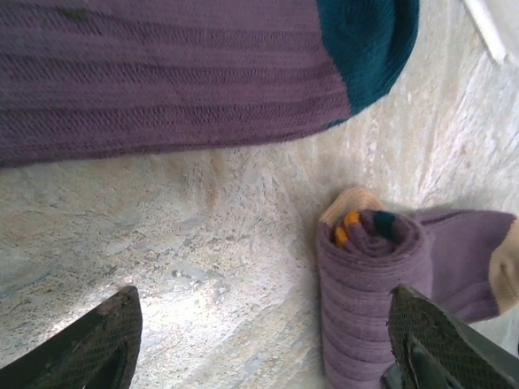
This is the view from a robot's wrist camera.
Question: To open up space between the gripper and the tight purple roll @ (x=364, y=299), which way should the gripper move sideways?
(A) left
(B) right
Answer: (A)

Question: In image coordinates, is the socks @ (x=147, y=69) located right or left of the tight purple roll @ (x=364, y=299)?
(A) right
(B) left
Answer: (B)

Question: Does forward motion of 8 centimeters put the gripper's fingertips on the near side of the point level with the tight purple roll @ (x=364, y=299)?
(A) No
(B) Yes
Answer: (A)

